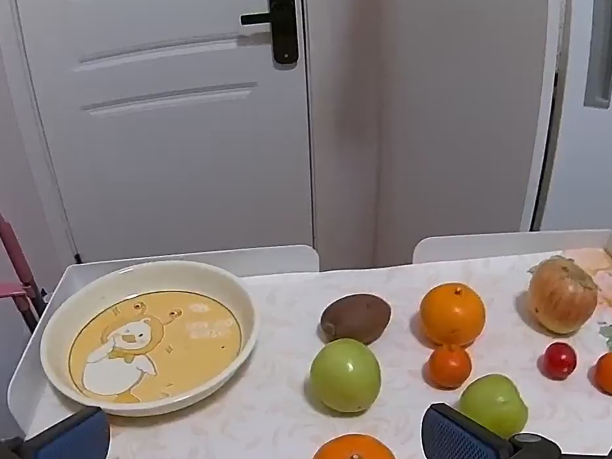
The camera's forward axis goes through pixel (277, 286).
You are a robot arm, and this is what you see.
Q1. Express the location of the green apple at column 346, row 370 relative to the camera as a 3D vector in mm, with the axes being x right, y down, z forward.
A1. 58, 52, 349

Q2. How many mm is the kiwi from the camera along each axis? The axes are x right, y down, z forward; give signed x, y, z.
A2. 76, 15, 418

